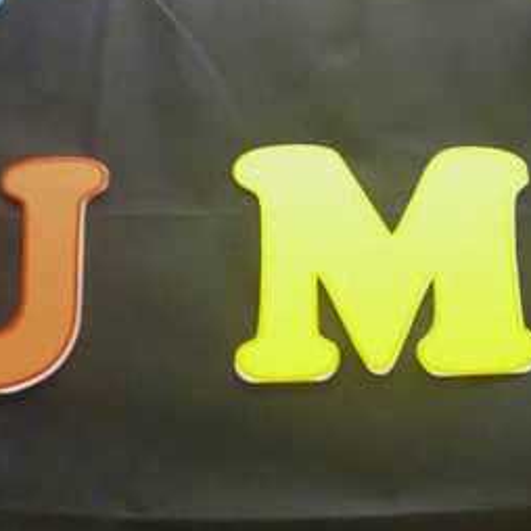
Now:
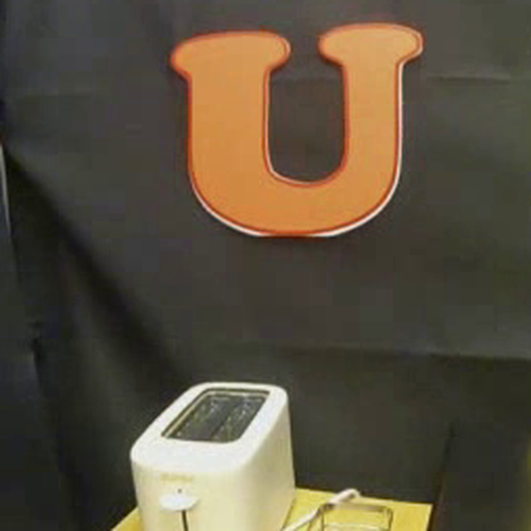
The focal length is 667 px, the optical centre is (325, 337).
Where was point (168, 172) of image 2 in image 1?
out of view
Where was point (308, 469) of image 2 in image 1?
out of view
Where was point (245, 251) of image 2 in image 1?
out of view
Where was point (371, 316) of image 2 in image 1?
[52, 477]
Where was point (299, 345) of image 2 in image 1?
out of view
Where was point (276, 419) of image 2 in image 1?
out of view
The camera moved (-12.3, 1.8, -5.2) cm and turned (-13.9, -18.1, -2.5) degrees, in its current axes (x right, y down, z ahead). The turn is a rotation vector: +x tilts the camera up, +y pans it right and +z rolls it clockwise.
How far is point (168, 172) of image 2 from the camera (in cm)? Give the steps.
In image 1: out of view, so can't triangulate
Depth ≈ 77.0 cm
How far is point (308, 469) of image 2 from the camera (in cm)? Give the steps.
In image 1: out of view, so can't triangulate
Depth ≈ 83.0 cm
